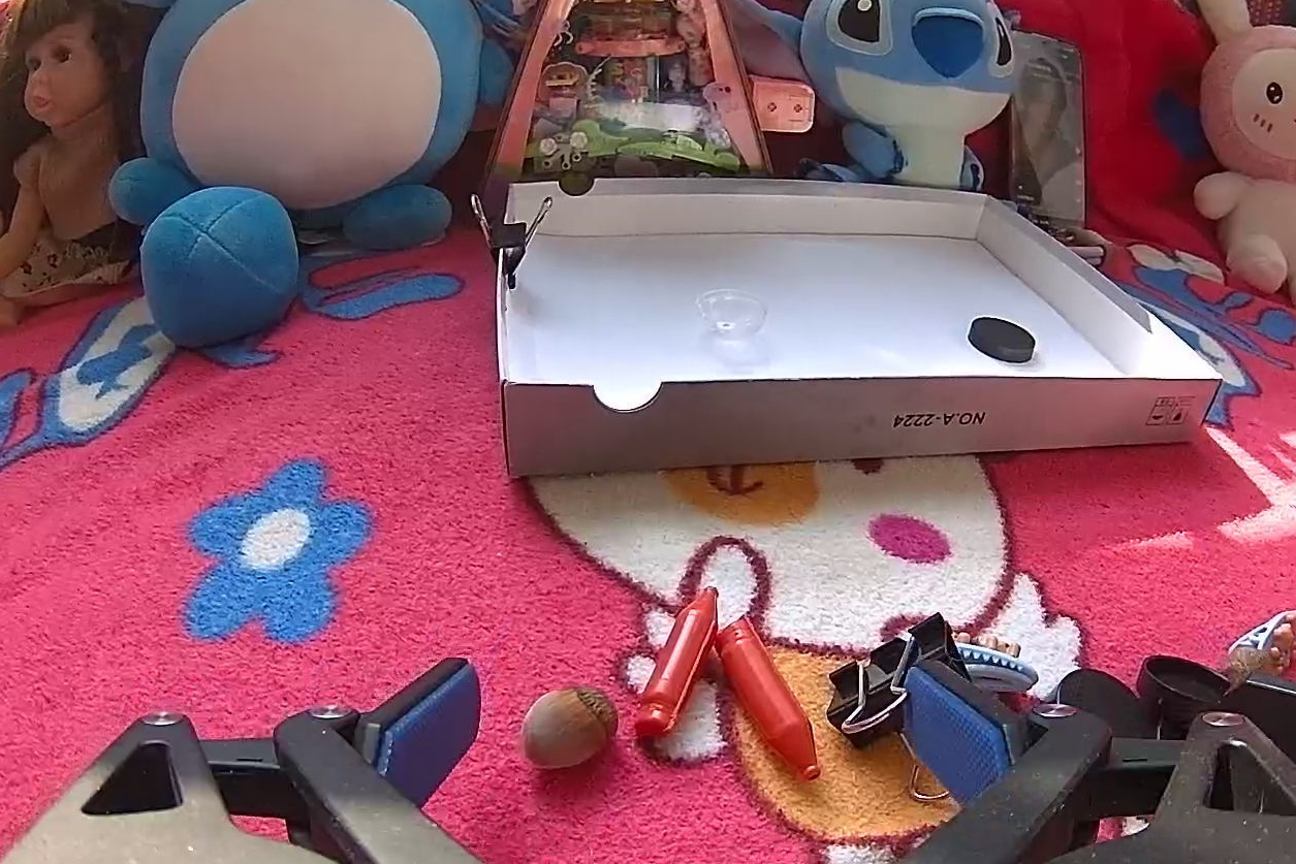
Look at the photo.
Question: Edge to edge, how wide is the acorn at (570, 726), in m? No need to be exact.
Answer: around 0.02 metres

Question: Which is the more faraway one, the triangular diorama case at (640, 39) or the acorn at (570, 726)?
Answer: the triangular diorama case

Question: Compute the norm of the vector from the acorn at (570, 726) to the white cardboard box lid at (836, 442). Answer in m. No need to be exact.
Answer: around 0.14 metres

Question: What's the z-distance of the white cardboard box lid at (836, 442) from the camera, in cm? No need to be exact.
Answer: around 26 centimetres

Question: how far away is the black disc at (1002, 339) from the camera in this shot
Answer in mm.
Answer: around 342 millimetres

